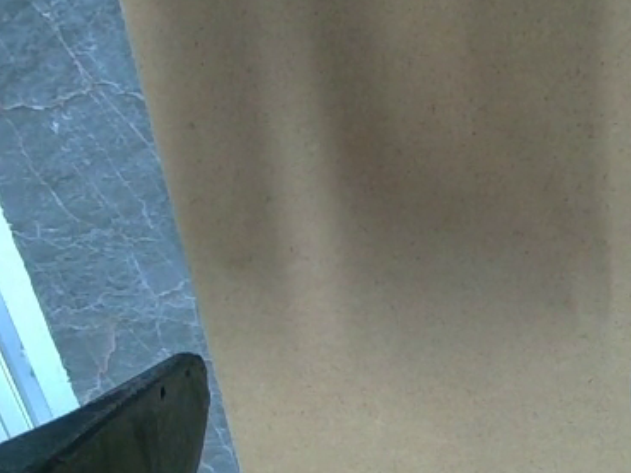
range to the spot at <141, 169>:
17 centimeters
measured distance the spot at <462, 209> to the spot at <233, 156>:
5 centimeters
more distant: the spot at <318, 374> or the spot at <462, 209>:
the spot at <318, 374>
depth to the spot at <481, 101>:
15 centimeters
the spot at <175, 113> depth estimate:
16 centimeters
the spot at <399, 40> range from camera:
15 centimeters
